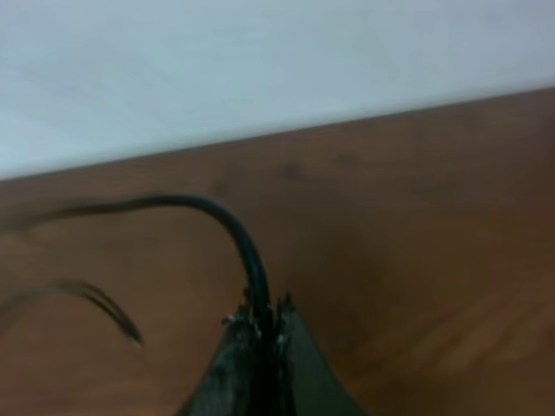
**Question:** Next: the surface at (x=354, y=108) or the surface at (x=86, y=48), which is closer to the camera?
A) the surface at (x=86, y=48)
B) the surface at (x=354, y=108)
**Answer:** A) the surface at (x=86, y=48)

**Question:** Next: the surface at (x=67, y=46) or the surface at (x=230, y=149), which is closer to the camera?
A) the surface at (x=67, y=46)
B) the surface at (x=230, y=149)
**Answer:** A) the surface at (x=67, y=46)

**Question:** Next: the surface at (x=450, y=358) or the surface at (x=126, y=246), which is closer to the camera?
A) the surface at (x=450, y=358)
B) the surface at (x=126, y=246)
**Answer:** A) the surface at (x=450, y=358)

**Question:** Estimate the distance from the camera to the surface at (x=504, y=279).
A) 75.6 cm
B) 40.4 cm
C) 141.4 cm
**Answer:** B) 40.4 cm

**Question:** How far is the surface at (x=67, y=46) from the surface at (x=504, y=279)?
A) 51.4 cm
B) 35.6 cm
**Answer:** A) 51.4 cm

